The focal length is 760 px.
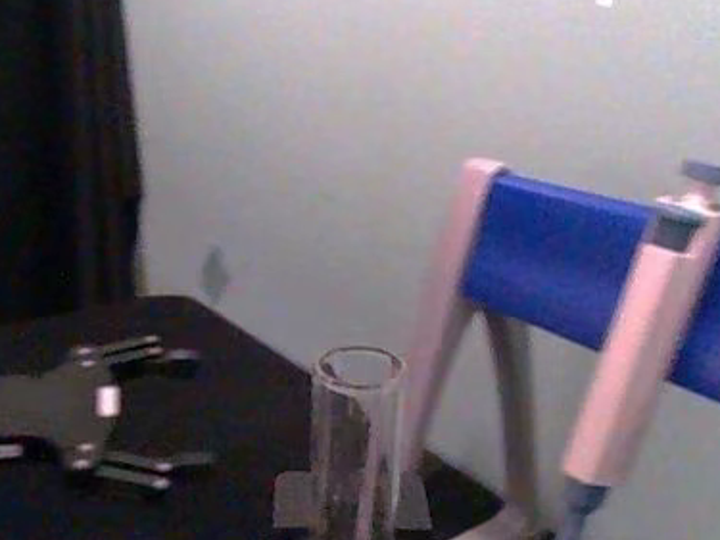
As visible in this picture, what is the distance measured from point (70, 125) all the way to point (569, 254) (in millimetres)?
770

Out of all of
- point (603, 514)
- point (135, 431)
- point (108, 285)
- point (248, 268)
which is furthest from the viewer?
point (108, 285)

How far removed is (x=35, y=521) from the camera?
51.5 cm

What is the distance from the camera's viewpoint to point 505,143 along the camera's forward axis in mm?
525

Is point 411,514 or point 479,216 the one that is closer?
point 411,514

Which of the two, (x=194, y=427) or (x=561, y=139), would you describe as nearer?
(x=561, y=139)

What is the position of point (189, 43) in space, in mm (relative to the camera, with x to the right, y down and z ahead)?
(-193, -257, 840)

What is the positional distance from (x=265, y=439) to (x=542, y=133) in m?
0.334

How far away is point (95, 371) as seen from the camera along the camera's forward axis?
43.1cm

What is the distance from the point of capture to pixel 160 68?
90.4 cm

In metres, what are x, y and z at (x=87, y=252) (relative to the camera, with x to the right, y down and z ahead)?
(-0.362, -0.023, 0.985)

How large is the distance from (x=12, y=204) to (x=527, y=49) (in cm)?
71.9

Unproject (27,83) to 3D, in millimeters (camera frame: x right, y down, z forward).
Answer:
(-421, -236, 927)

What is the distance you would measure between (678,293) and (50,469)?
0.476m

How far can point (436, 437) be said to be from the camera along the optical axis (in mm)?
636

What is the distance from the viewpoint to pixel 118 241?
39.64 inches

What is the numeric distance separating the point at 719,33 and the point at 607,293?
164mm

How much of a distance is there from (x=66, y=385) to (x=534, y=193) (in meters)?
0.275

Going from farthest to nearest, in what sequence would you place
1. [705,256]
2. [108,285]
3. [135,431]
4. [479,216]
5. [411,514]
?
[108,285], [135,431], [479,216], [705,256], [411,514]

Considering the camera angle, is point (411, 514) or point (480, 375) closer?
point (411, 514)

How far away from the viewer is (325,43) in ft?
2.159

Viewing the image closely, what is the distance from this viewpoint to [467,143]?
0.554 metres

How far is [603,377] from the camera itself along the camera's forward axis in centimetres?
31.2
